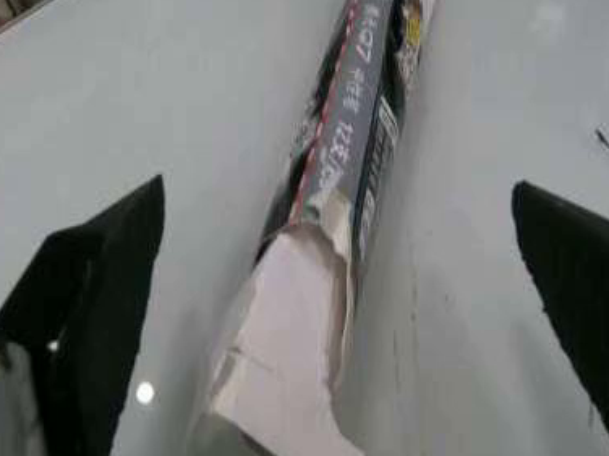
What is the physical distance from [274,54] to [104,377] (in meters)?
0.127

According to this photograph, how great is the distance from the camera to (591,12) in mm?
214

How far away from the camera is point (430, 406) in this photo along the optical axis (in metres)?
0.117

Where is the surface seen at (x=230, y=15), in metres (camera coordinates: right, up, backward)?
(-0.031, 0.066, -0.214)

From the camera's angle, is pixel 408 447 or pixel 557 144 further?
pixel 557 144

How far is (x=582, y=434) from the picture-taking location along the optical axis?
11.4cm

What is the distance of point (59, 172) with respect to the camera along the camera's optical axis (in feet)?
0.521

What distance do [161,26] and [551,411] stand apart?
171 millimetres

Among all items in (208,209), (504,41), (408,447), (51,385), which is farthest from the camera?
(504,41)

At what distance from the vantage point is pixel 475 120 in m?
0.175

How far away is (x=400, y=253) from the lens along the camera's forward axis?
143mm

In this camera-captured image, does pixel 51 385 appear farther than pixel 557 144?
No

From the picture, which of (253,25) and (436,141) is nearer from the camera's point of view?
(436,141)

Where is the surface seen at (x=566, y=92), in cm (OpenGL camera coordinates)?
(9.0, 3.5, -18.2)

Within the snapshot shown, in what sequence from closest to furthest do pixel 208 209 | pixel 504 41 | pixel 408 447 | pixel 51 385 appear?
1. pixel 51 385
2. pixel 408 447
3. pixel 208 209
4. pixel 504 41

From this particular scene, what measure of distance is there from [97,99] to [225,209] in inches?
2.59

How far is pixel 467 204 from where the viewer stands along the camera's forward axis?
0.152 m

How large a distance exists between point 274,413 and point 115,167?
0.093 meters

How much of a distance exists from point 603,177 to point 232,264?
4.38 inches

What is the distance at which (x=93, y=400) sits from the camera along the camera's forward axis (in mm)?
88

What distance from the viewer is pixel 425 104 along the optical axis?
0.181 metres

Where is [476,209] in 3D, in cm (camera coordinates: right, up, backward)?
(4.9, 0.4, -15.1)
